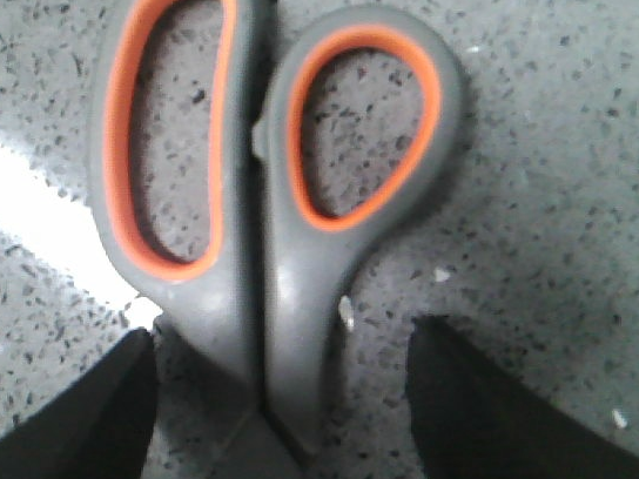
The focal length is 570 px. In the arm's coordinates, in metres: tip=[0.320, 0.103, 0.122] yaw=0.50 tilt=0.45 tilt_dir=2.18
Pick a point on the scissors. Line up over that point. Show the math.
Scissors: at (256, 323)
Going straight down, the gripper lands at: (292, 365)
Offset right in the picture ≈ -0.008 m
Offset up in the picture ≈ 0.009 m
Picture right, in the arm's axes = (cos(yaw), sin(yaw)) = (cos(0.50), sin(0.50)) = (0.878, 0.479)
Picture up, in the arm's axes = (-sin(yaw), cos(yaw)) = (-0.479, 0.878)
Move = offset right * picture right + offset up * picture up = -0.008 * (0.878, 0.479) + 0.009 * (-0.479, 0.878) = (-0.011, 0.004) m
New position = tip + move = (0.320, 0.103) + (-0.011, 0.004) = (0.309, 0.107) m
Distance to move = sqrt((-0.011)^2 + 0.004^2) = 0.012 m
Lined up already (within 0.02 m)? 0.012 < 0.02, so yes
